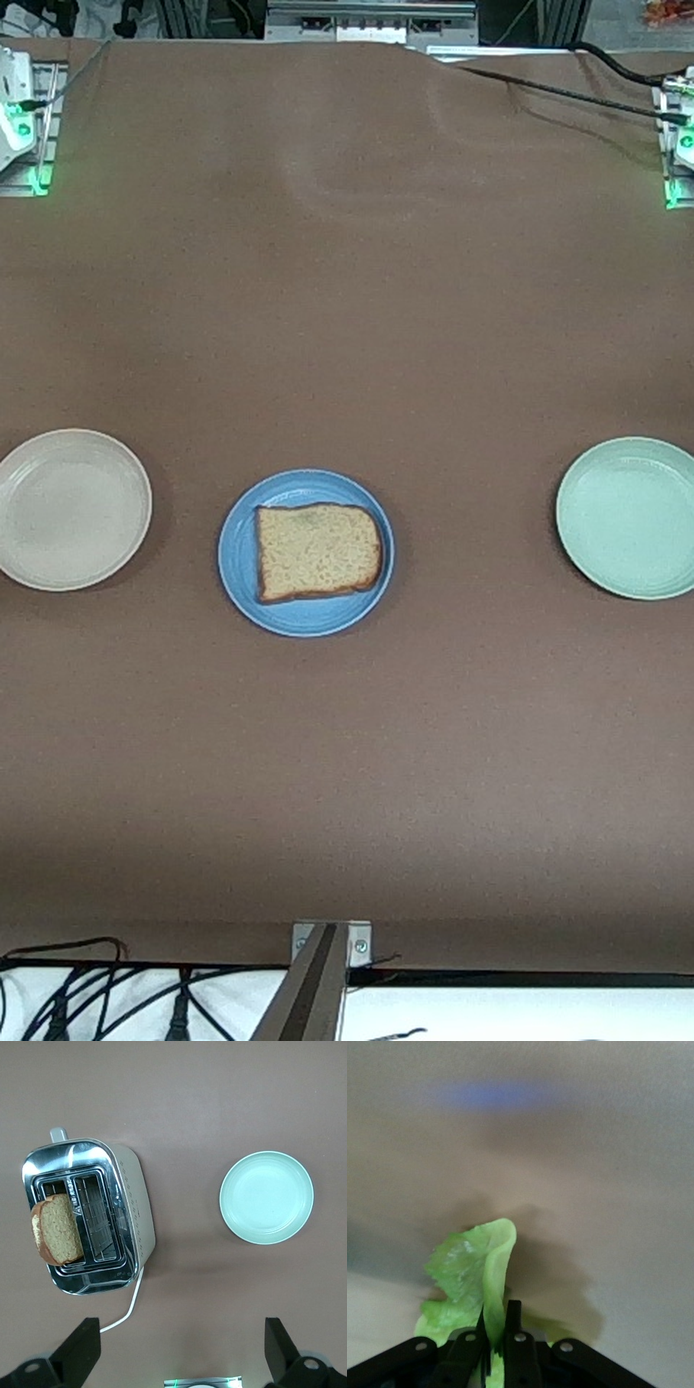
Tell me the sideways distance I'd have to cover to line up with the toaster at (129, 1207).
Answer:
10.4 centimeters left.
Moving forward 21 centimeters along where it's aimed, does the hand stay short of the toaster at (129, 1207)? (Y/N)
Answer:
Y
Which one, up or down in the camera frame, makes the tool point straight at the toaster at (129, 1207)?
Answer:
Up, in its own frame.
